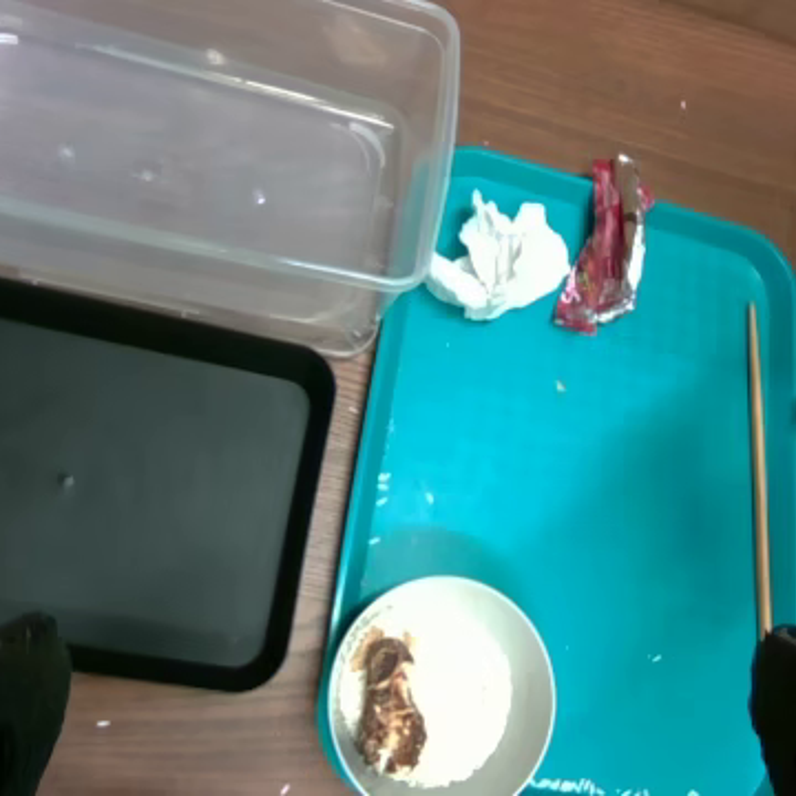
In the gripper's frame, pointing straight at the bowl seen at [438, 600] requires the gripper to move down.
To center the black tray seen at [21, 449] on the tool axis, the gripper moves 214 mm to the left and 124 mm down.
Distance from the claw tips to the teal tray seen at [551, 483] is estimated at 376 mm.
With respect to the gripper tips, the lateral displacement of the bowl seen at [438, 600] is 14 mm to the right.
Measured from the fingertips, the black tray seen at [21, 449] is 364 mm away.
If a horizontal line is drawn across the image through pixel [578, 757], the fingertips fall above it.
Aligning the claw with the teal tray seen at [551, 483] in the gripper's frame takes 88 mm to the right and 178 mm down.
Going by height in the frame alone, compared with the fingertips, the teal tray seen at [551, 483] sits higher.
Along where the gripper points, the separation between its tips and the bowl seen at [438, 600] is 248 mm.
